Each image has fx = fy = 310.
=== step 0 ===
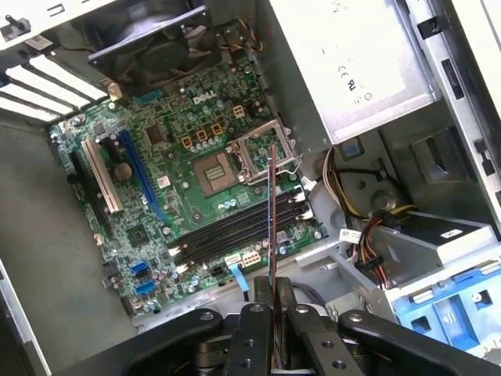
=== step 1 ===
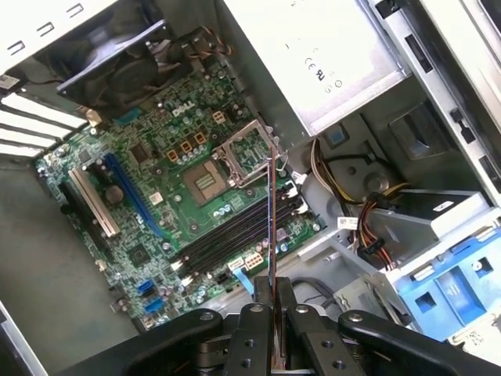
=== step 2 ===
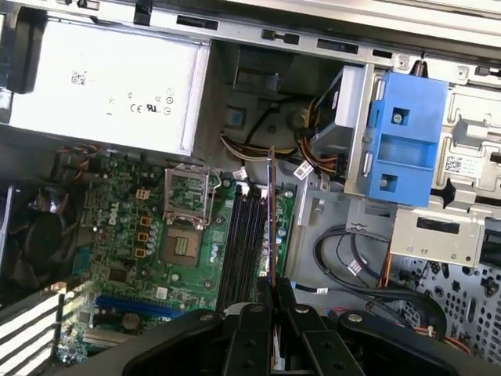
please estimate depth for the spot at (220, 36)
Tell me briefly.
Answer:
The depth is 20.0cm.
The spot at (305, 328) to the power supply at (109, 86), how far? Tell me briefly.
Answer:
~19.6cm
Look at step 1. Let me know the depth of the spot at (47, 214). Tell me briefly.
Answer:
Somewhere near 33.4cm.
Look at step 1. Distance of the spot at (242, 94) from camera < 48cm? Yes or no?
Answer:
yes
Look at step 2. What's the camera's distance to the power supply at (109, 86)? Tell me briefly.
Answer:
Around 21.0cm.
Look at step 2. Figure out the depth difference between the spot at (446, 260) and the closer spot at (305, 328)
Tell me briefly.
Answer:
Approximately 10.5cm.
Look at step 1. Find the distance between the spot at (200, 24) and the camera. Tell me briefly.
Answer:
I'd say 28.0cm.
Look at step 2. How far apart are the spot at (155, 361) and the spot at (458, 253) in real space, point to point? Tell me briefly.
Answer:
That's roughly 20.6cm.
